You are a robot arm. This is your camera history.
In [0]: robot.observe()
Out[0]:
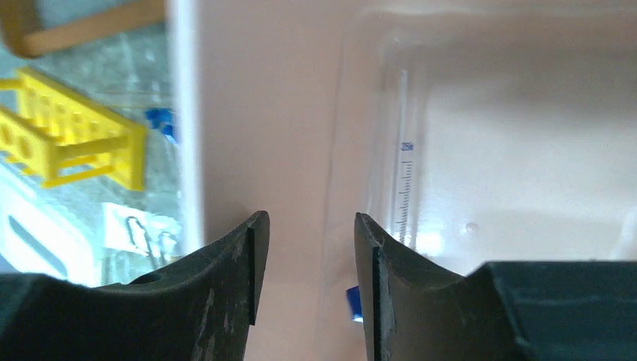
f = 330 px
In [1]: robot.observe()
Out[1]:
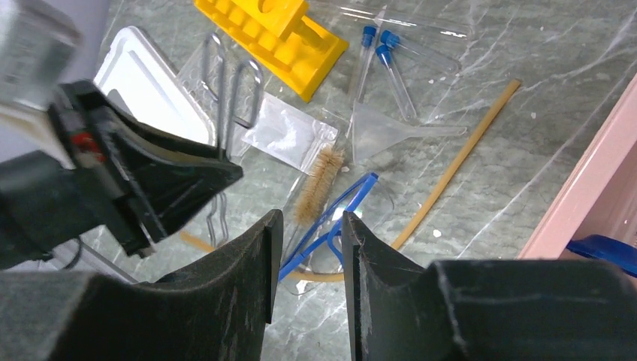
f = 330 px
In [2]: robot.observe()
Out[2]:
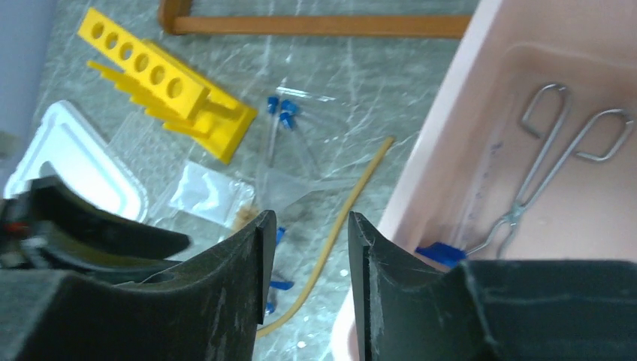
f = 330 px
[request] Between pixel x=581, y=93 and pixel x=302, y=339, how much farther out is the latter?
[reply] 7.6 centimetres
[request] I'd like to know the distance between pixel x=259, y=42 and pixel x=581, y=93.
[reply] 35.1 centimetres
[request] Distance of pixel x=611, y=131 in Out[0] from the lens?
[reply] 17.1 centimetres
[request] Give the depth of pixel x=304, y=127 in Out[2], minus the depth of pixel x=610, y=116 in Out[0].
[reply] 21.1 centimetres
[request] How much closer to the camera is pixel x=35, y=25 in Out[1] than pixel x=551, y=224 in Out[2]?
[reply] 15.5 centimetres
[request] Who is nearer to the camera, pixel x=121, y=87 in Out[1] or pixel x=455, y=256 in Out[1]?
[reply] pixel x=455, y=256 in Out[1]
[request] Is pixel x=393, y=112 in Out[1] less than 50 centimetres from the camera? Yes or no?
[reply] yes
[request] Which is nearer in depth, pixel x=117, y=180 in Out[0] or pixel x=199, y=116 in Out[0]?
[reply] pixel x=199, y=116 in Out[0]
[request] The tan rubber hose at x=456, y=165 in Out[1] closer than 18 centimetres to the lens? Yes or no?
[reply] no
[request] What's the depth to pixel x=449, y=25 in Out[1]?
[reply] 31.1 centimetres
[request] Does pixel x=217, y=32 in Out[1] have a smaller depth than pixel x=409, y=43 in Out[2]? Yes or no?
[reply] no
